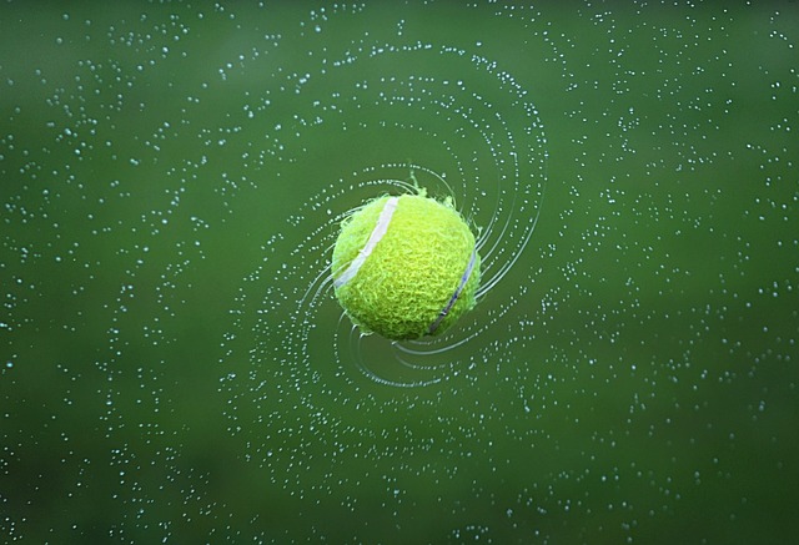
breadth of the tennis ball near (405, 267):
6.6 cm
